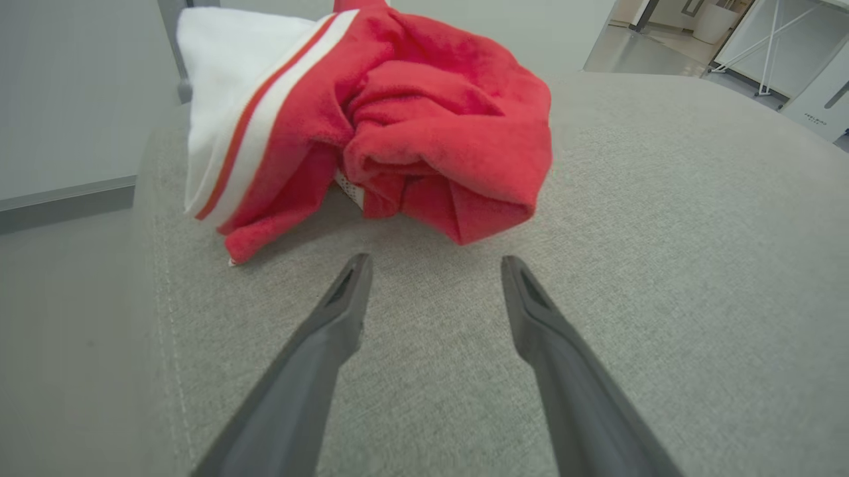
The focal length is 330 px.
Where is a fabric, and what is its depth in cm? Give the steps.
Pixel: (375, 95)
Edge pixels: (189, 137), (547, 119)
Span in the image = sqrt((547 - 189)^2 + (137 - 119)^2) = 358 px
True span: about 13.1 cm
Distance from the camera = focal length * true span / span in the image = 330 * 13.1 / 358 = 12.1 cm
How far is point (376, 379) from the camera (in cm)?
12.6
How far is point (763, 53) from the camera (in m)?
2.200
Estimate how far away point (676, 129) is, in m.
0.339
